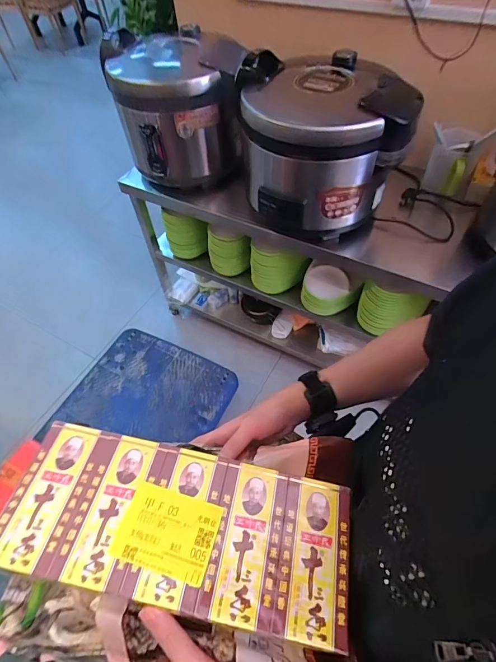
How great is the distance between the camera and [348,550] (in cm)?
30.7

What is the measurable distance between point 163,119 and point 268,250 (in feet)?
1.597

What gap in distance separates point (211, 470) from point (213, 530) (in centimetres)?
4.9

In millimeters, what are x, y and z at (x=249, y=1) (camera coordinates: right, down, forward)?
(6, -1018, 1109)

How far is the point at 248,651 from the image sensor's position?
0.278 meters

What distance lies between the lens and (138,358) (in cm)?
160.9

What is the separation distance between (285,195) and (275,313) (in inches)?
30.25

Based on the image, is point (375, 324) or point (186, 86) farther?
point (375, 324)

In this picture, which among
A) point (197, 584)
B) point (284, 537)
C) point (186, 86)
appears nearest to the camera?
point (197, 584)

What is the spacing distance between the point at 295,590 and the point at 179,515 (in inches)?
4.34

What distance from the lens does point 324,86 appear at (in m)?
0.839

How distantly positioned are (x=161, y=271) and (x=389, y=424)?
5.432 ft

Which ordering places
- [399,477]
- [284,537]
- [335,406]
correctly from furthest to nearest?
[335,406] → [284,537] → [399,477]

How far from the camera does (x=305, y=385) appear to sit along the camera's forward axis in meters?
0.442

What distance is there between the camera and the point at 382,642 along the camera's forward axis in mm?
253

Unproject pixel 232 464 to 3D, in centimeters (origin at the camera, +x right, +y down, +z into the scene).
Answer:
(-1.5, 12.7, 34.0)

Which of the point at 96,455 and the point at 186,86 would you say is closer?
the point at 96,455

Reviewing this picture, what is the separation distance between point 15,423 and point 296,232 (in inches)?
61.94

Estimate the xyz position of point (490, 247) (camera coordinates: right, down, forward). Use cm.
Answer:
(65.7, -22.6, 97.4)

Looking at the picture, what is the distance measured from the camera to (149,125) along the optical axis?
41.54 inches

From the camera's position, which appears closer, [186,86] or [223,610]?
[223,610]

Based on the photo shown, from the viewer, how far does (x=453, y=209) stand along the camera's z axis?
3.568 ft

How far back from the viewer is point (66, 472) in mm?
325
